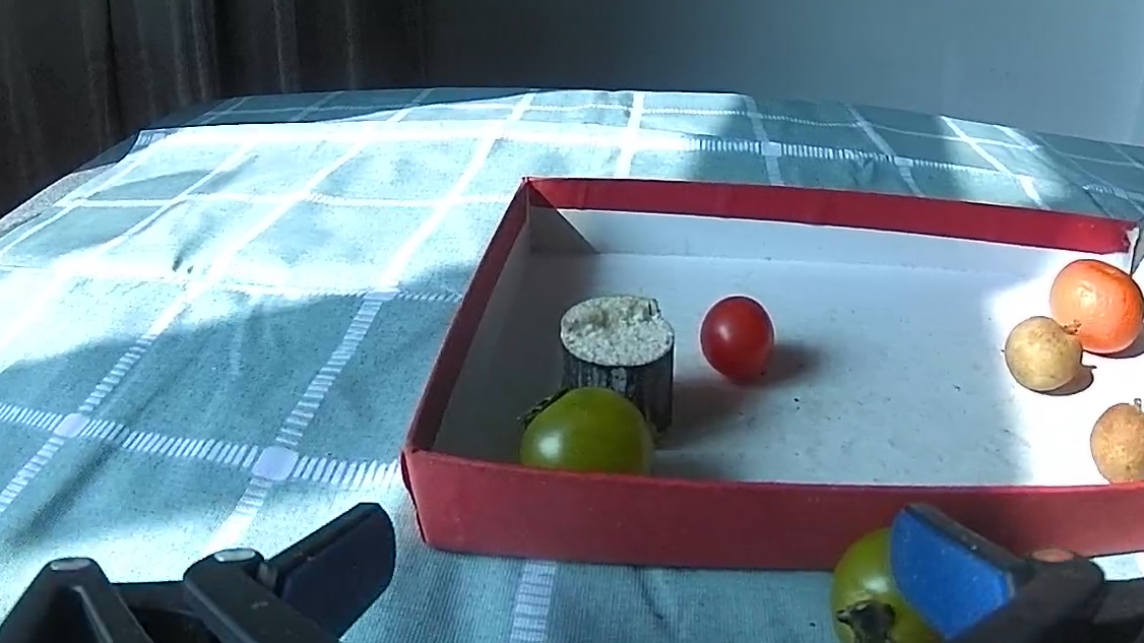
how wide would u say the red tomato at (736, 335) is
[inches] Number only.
1.0

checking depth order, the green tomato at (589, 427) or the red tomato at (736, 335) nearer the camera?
green tomato

